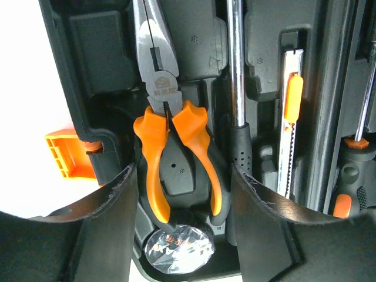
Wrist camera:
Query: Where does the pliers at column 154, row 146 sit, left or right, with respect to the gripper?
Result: left
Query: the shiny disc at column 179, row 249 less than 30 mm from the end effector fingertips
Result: no
